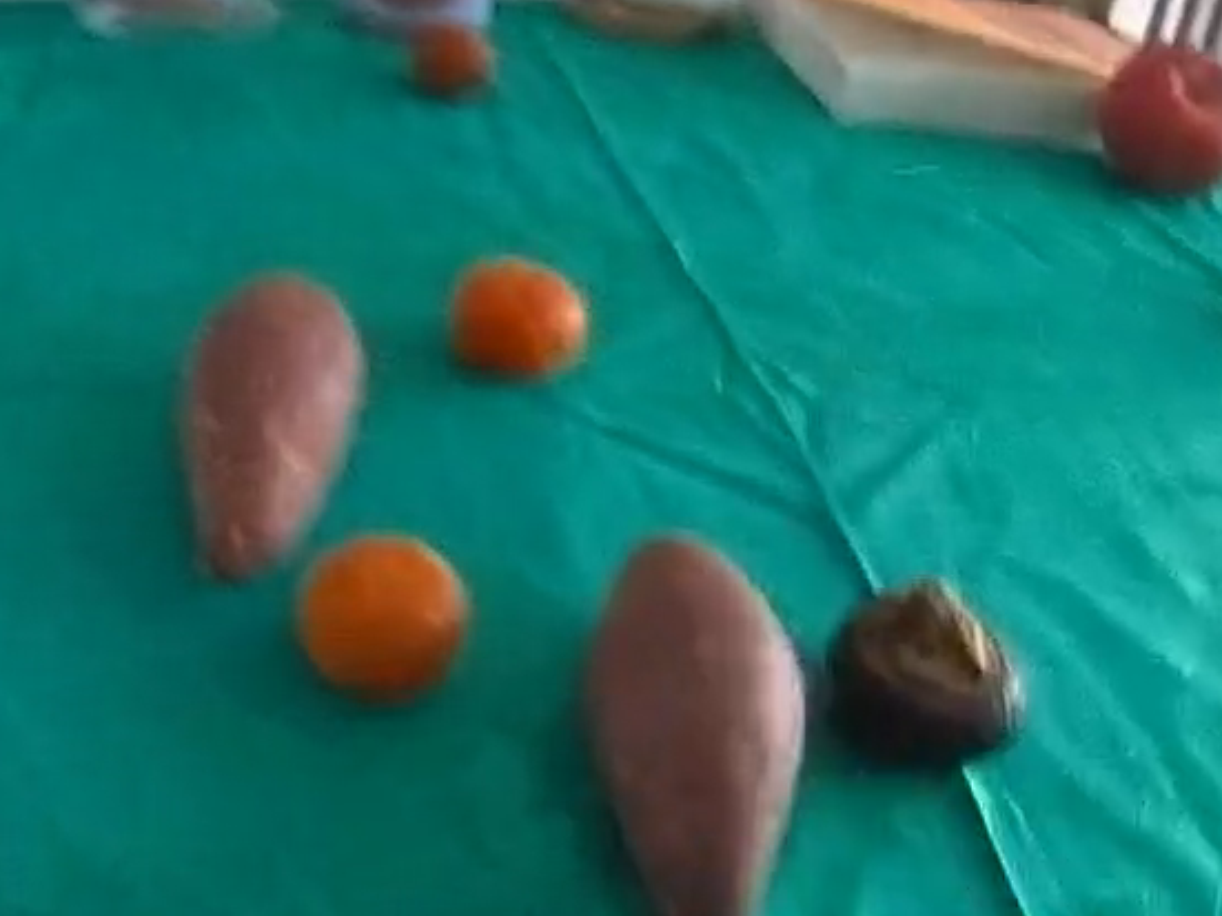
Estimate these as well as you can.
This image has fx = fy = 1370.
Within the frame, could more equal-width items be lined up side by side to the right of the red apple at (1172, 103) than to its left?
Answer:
no
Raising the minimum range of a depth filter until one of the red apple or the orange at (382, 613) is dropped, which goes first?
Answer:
the orange
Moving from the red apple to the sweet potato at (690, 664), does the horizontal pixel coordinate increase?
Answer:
no
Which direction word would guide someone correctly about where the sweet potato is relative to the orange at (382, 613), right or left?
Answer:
right
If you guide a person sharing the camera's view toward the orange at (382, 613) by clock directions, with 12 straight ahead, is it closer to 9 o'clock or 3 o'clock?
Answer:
9 o'clock
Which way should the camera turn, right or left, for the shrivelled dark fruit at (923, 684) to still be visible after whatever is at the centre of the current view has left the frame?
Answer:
right
